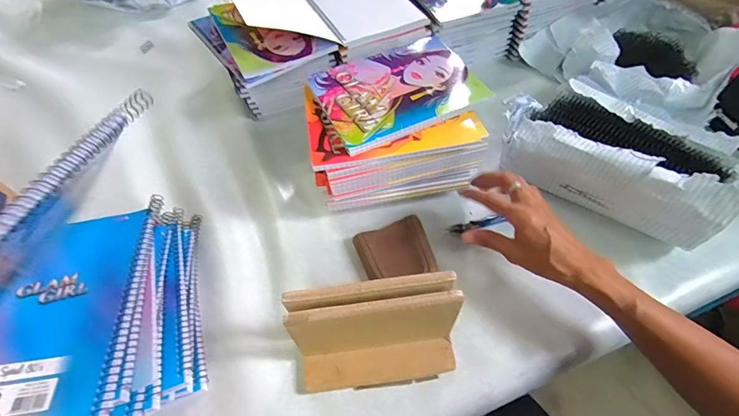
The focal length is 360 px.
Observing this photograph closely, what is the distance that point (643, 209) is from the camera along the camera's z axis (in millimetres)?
417

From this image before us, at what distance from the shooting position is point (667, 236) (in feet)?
1.41

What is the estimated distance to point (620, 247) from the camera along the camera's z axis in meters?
0.46

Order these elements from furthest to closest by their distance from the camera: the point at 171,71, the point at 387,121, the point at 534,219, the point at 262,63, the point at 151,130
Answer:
the point at 171,71
the point at 151,130
the point at 262,63
the point at 387,121
the point at 534,219

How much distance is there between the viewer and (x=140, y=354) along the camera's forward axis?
32.1cm

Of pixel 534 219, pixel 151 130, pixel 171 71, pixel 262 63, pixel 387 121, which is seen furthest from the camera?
pixel 171 71

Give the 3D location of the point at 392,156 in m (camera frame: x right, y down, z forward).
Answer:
(0.026, -0.059, 0.413)

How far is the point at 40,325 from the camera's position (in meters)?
0.32

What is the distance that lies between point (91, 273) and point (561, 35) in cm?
79.4

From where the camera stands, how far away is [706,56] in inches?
25.07

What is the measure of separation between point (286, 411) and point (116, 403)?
14.9 centimetres

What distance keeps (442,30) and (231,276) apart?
0.50m

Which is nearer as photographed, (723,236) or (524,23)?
(723,236)

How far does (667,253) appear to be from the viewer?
0.45 m

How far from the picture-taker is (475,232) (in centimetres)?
39.8

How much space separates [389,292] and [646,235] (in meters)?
0.36

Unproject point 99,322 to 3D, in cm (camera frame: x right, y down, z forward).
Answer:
(-24.1, 10.2, 31.9)

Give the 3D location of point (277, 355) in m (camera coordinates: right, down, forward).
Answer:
(-0.100, 0.161, 0.392)

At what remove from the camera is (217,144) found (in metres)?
0.57

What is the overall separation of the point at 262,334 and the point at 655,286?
1.580 ft

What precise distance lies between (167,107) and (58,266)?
362mm

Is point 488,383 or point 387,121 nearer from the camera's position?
point 488,383

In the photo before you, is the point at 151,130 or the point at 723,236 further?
the point at 151,130
